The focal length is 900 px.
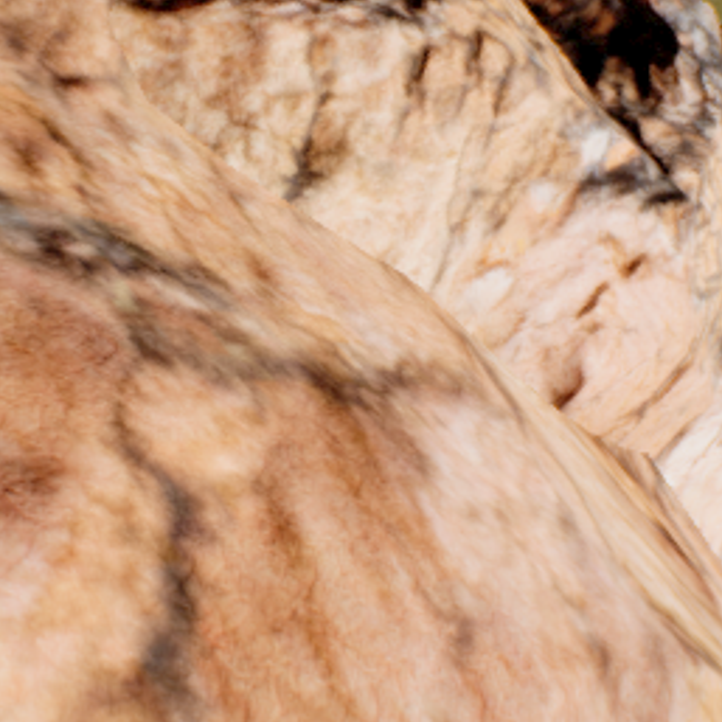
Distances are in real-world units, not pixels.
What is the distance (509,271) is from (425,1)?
67.5 inches

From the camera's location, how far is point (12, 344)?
2.51 meters

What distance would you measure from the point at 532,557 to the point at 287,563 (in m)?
1.25

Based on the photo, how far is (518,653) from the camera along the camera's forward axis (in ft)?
9.64

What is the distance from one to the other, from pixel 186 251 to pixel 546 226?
281 cm

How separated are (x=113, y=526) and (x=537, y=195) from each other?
405 centimetres

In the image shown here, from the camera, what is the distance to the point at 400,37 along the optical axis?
5.09 meters

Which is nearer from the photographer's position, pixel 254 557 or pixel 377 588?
pixel 254 557

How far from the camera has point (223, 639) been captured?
219 cm

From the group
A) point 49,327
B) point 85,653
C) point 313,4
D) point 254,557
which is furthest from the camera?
point 313,4

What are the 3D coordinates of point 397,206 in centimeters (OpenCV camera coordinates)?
(19, -91, 519)

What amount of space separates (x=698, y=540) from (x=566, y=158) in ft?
10.3

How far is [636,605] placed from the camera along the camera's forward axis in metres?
3.77

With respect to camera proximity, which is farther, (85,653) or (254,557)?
(254,557)

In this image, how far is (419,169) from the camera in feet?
17.1

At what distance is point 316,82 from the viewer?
195 inches

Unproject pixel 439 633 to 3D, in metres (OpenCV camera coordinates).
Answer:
(0.22, 0.80, 2.75)

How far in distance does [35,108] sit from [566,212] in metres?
3.36

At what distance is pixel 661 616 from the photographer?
4.00 m

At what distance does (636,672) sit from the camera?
3466 mm

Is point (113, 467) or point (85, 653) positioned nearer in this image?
point (85, 653)

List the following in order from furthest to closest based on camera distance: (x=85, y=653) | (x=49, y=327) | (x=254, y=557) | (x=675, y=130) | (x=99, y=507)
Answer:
1. (x=675, y=130)
2. (x=49, y=327)
3. (x=254, y=557)
4. (x=99, y=507)
5. (x=85, y=653)

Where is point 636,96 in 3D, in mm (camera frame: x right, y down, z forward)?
(2045, -2012, 6860)
